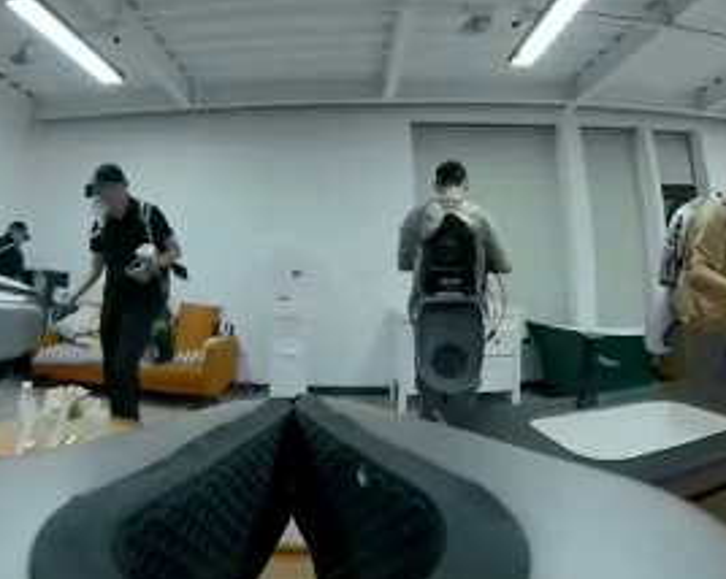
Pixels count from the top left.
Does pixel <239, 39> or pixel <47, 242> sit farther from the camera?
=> Pixel <47, 242>.
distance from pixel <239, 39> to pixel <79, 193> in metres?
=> 2.35 meters.
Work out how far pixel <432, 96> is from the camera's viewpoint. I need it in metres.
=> 3.51 meters.
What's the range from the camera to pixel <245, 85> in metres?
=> 3.41 meters.
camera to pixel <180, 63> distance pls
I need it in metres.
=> 2.94 meters.
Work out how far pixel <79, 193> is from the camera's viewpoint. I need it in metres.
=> 3.48 meters.
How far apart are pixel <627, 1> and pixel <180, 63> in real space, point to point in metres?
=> 3.57 meters.
